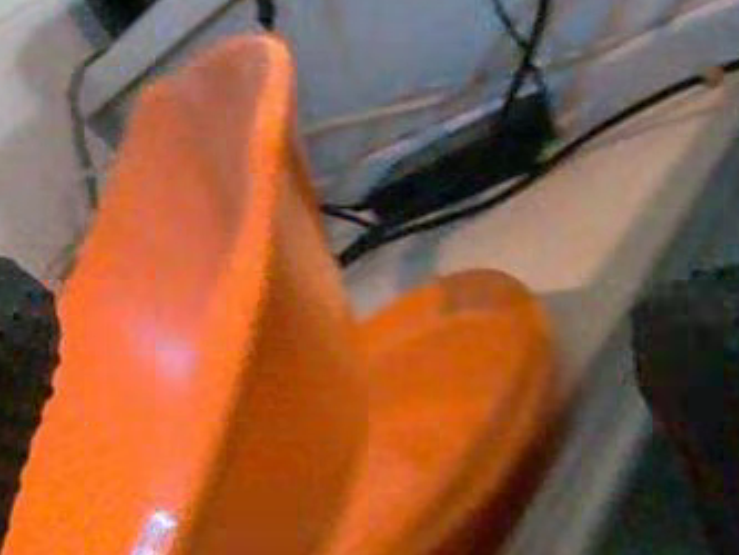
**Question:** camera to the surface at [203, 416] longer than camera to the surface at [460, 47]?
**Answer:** no

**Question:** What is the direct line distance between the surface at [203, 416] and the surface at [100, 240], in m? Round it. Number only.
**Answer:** 0.19

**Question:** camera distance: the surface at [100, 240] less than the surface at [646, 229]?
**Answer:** yes

